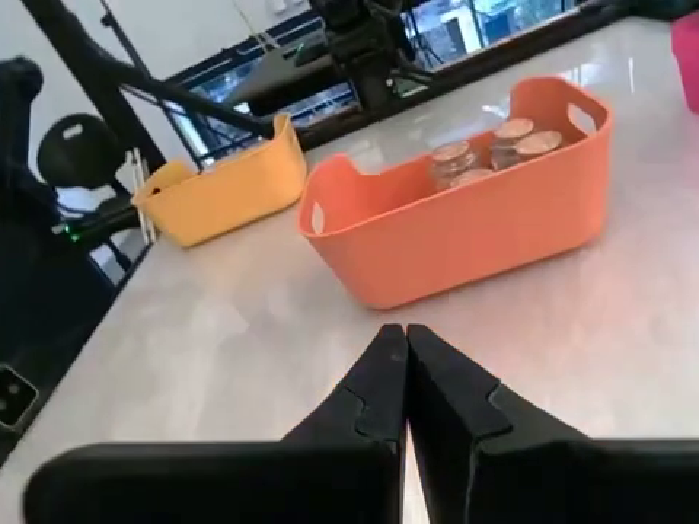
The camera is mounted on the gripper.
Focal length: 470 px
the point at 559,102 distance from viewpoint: 33.7cm.
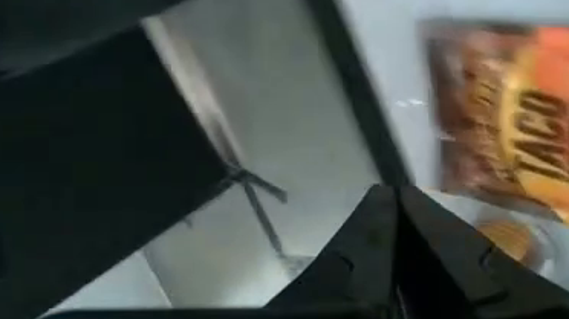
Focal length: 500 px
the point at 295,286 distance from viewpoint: 6.5cm.
